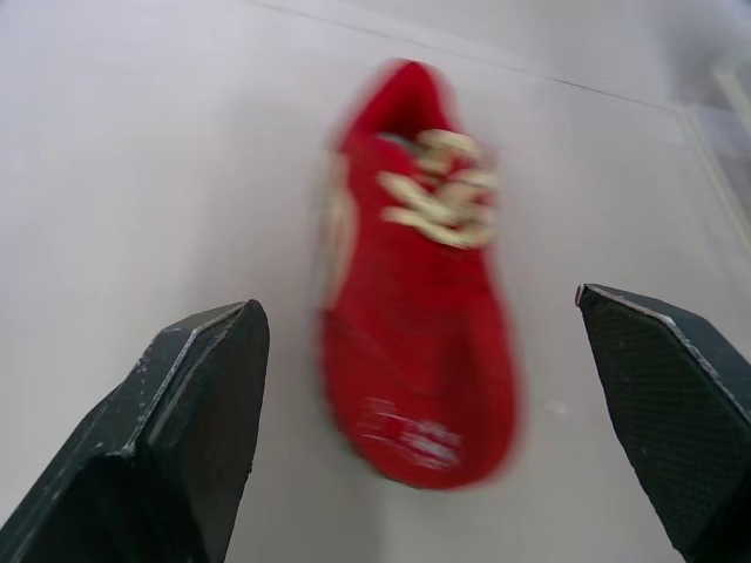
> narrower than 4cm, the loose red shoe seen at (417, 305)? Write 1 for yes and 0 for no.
0
